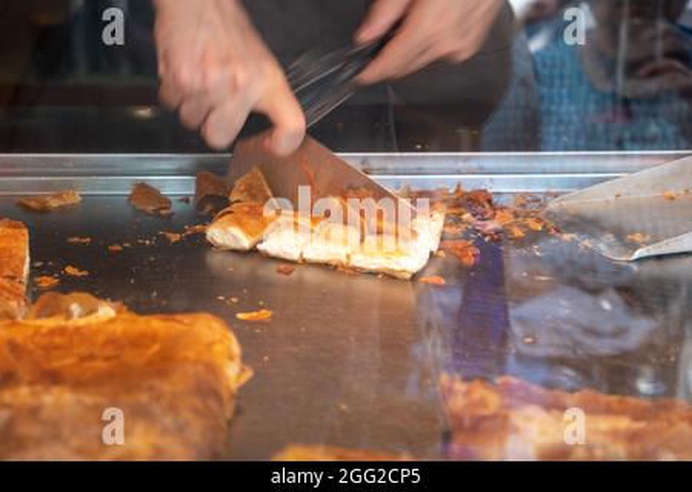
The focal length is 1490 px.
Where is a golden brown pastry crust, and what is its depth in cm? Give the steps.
Position in the image: (51, 202)
Endpoints: (20, 205), (80, 197)
Span in pixels = sqrt((80 - 20)**2 + (205 - 197)**2) = 61 px
Actual span ~ 5.5 cm
Distance from the camera = focal length * actual span / span in pixels = 1490 * 5.5 / 61 = 134.3 cm
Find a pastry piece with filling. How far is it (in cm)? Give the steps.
Position in the image: (402, 248)
Endpoints: (351, 266), (443, 225)
Span in pixels = sqrt((443 - 351)**2 + (266 - 225)**2) = 101 px
Actual span ~ 8.4 cm
Distance from the camera = focal length * actual span / span in pixels = 1490 * 8.4 / 101 = 123.9 cm
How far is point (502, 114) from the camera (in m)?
1.544
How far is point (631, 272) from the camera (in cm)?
125.4
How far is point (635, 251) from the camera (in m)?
1.281
